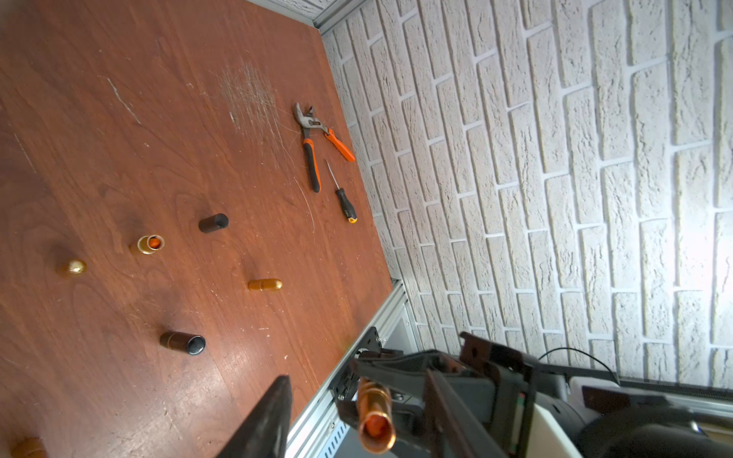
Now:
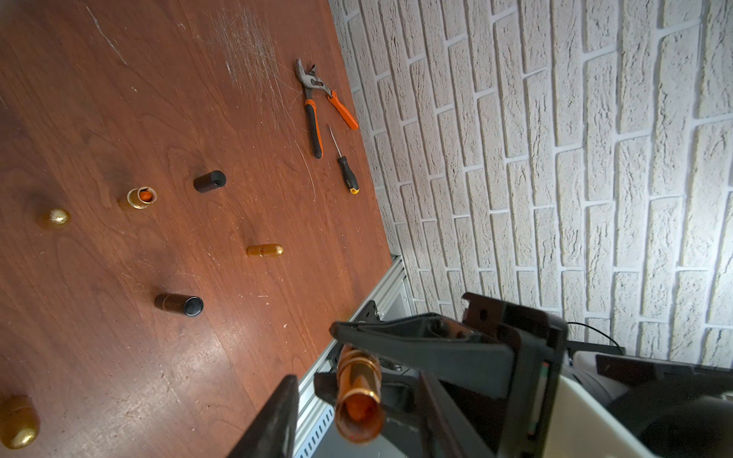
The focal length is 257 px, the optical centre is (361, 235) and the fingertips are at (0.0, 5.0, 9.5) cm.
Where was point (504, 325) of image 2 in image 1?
[489, 362]
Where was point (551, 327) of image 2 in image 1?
[526, 365]
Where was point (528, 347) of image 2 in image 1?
[506, 381]
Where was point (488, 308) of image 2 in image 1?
[478, 347]
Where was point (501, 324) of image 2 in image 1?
[486, 362]
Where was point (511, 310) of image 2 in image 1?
[495, 349]
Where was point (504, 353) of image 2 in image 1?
[487, 386]
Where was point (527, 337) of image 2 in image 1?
[505, 373]
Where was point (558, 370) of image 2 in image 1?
[533, 400]
